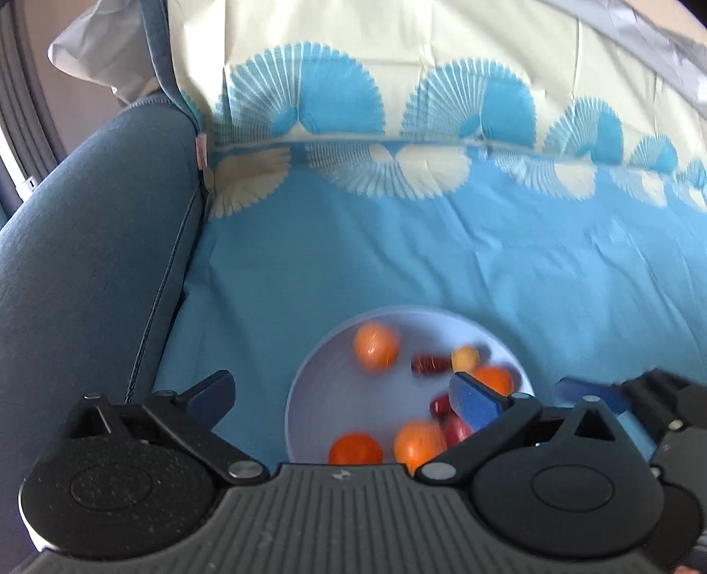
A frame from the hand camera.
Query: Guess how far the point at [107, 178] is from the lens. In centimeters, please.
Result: Approximately 25.5 centimeters
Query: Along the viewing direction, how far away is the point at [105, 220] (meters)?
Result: Approximately 0.236 meters
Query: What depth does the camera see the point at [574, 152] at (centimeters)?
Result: Approximately 50.8 centimeters
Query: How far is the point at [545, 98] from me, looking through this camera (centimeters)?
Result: Approximately 43.8 centimeters
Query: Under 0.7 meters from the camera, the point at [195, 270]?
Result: Yes
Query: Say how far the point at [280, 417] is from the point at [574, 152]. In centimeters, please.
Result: Approximately 70.4 centimeters
